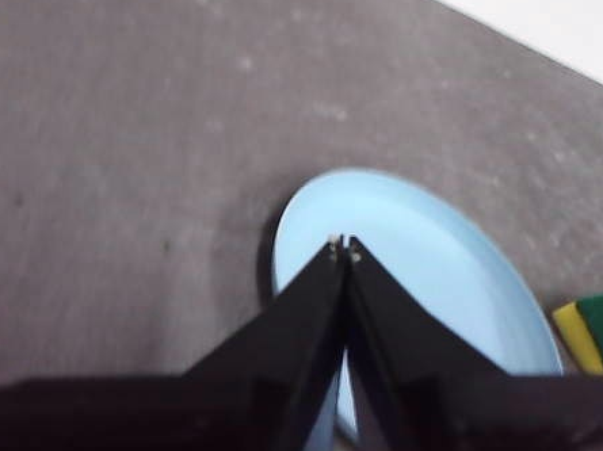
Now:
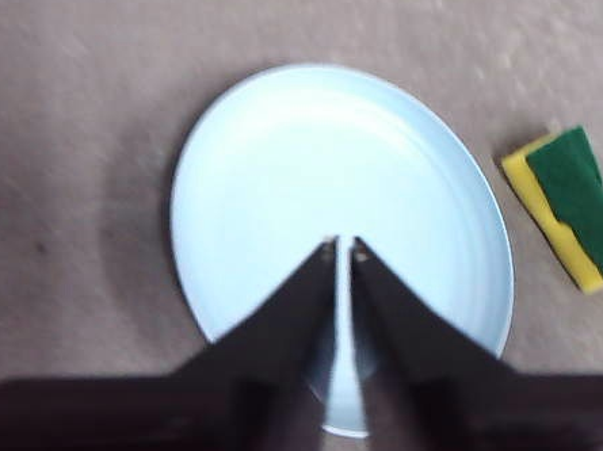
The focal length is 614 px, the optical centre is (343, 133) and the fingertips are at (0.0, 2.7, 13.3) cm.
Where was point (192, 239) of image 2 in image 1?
[283, 278]
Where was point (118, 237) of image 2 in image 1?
[225, 260]
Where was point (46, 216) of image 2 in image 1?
[175, 226]
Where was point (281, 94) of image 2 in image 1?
[359, 189]
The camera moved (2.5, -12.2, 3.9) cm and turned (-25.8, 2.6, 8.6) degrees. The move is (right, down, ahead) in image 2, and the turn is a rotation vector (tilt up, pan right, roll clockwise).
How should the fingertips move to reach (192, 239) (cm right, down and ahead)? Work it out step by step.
In image 1: (283, 278)
Lens distortion: small
With the camera's turn undone = (283, 278) rotated by (25.8, -2.6, -8.6) degrees = (256, 7)
Parallax in y = 7 - 239 = -232 px
Pixels from centre = 7 - 133 = -126 px
Depth = (focal length * move down - pixels from centre * move ahead) / parallax = (614 * (-12.2) - (-126) * 3.9) / (-232) = (-7490.8 - (-491.4)) / (-232) = -6999.4 / (-232) = 30.2 cm
Right of the camera = (x - centre x) * depth / focal length = (192 - 343) * 30.2 / 614 = -7.4 cm
Down from the camera = (y - centre y) * depth / focal length = (239 - 133) * 30.2 / 614 = 5.2 cm
Offset = (right, down, depth) - fingertips = (-7.4, 5.2, 30.2) - (0.0, 2.7, 13.3) = (-7.4, 2.5, 16.9) cm
Is that point where the fingertips would close? no
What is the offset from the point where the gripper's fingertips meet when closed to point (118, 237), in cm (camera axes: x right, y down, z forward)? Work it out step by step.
In image 1: (225, 260)
Lens distortion: small
With the camera's turn undone = (225, 260) rotated by (25.8, -2.6, -8.6) degrees = (195, -2)
Parallax in y = -2 - 237 = -239 px
Pixels from centre = -2 - 133 = -135 px
Depth = (focal length * move down - pixels from centre * move ahead) / parallax = (614 * (-12.2) - (-135) * 3.9) / (-239) = (-7490.8 - (-526.5)) / (-239) = -6964.3 / (-239) = 29.1 cm
Right of the camera = (x - centre x) * depth / focal length = (118 - 343) * 29.1 / 614 = -10.7 cm
Down from the camera = (y - centre y) * depth / focal length = (237 - 133) * 29.1 / 614 = 4.9 cm
Offset = (right, down, depth) - fingertips = (-10.7, 4.9, 29.1) - (0.0, 2.7, 13.3) = (-10.7, 2.2, 15.8) cm
Is that point where the fingertips would close? no
